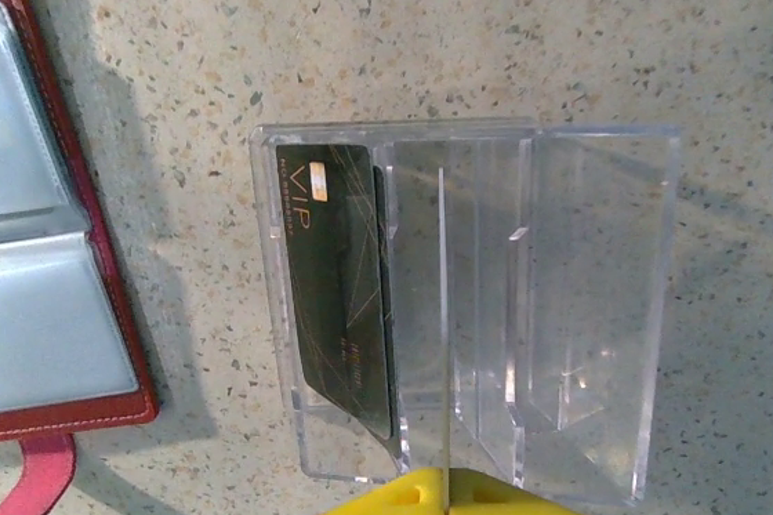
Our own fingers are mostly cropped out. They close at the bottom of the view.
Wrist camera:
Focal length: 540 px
Does the TCP fall short of the dark vip card after 10 centimetres along its heading? True or false? -> False
What left-right and up-down translation of the end effector aligns it with the dark vip card, leaving depth alone, in centimeters? Reply in plain English. -> The horizontal and vertical correction to target the dark vip card is 3.3 centimetres left and 0.6 centimetres up.
